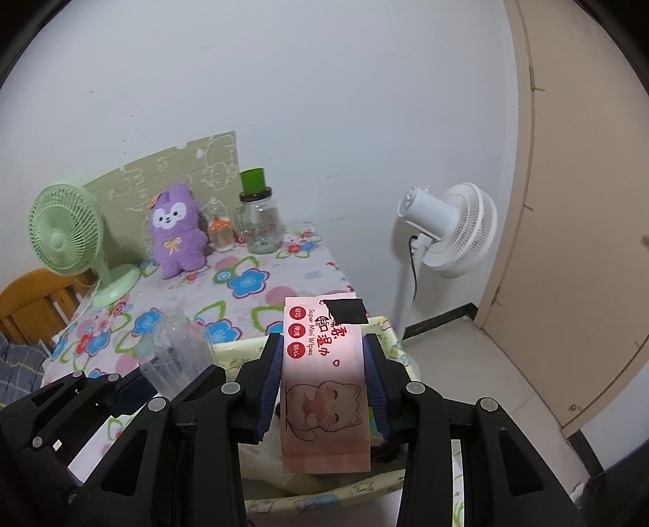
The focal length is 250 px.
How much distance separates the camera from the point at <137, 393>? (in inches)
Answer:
3.9
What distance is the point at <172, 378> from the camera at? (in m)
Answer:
0.111
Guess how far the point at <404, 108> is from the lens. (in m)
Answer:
0.571
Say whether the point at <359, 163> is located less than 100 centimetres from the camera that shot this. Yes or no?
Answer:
Yes
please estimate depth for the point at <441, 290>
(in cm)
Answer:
106.8
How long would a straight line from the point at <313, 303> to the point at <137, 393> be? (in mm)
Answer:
114
